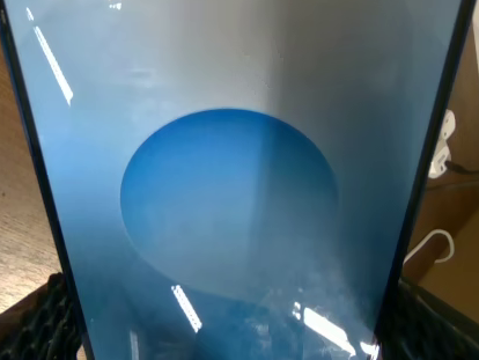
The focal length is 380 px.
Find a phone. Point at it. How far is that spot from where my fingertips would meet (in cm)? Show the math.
Where the fingertips would meet: pixel (229, 294), depth ≈ 9.5 cm
Phone: pixel (234, 78), depth ≈ 6.7 cm
Ahead = object depth − fingertip depth = 6.7 − 9.5 = -2.8 cm
Right of the fingertips ≈ 0.1 cm
Down from the fingertips ≈ -4.8 cm
Total distance = √(ahead² + right² + down²) = √((-2.8)² + 0.1² + (-4.8)²) = 5.6 cm
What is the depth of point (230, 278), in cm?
8.4
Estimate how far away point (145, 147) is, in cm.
7.2
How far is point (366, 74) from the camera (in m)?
0.065
